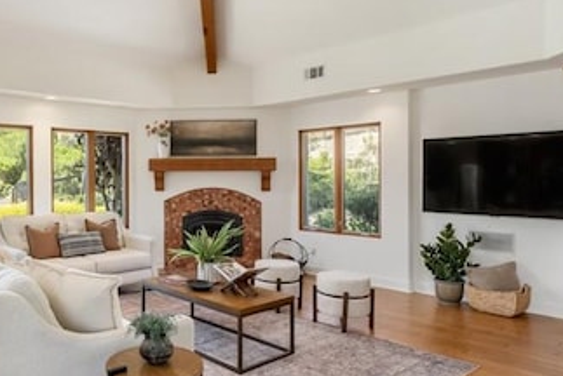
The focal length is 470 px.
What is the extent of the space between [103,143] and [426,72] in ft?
14.1

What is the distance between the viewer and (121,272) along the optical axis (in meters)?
5.36

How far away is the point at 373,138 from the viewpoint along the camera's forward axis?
668 centimetres

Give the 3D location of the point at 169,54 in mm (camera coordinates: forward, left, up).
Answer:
(6510, 1604, 1876)

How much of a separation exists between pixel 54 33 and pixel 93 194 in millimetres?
2327

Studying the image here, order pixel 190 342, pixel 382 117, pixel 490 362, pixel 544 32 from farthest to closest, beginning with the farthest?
pixel 382 117 > pixel 544 32 > pixel 490 362 > pixel 190 342

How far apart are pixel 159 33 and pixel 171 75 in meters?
1.09

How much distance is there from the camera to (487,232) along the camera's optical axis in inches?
234

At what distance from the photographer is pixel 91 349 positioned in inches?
81.2

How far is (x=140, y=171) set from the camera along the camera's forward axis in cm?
689

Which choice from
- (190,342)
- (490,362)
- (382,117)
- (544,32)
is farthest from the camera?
(382,117)

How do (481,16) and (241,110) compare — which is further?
(241,110)

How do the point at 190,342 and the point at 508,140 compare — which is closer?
the point at 190,342

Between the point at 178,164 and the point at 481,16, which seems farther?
the point at 178,164

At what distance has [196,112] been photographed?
7.11 m

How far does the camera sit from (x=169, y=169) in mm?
6894

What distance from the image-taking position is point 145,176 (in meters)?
6.92

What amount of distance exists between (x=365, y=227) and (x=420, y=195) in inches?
32.1

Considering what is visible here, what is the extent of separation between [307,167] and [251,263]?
65.7 inches

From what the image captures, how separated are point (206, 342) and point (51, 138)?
3.81 m

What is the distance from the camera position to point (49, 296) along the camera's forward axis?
2.25 m

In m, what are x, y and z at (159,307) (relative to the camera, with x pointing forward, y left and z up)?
(4.93, 1.34, -1.29)

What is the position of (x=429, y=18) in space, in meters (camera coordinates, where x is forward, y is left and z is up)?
(5.39, -1.44, 1.76)
